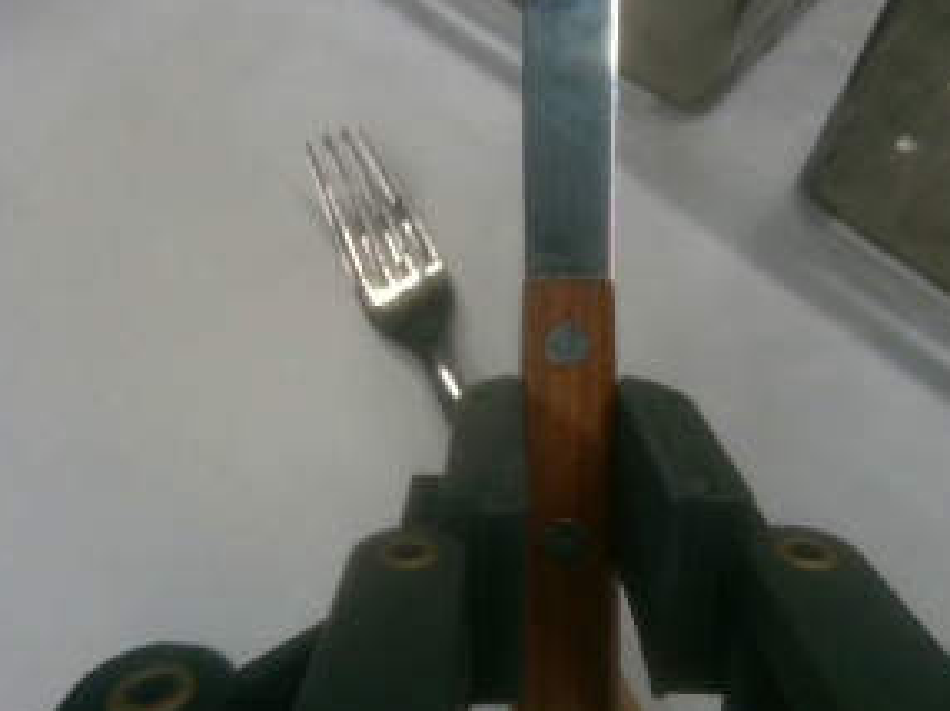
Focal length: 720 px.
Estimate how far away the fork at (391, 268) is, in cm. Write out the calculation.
True size ≈ 2.5 cm
Edge pixels: (352, 288), (435, 247)
Size in pixels = sqrt((435 - 352)^2 + (288 - 247)^2) = 93 px
Distance from the camera = focal length * true size / size in pixels = 720 * 2.5 / 93 = 19.4 cm
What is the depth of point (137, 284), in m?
0.198
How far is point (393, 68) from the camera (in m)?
0.219
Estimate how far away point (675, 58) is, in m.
0.188
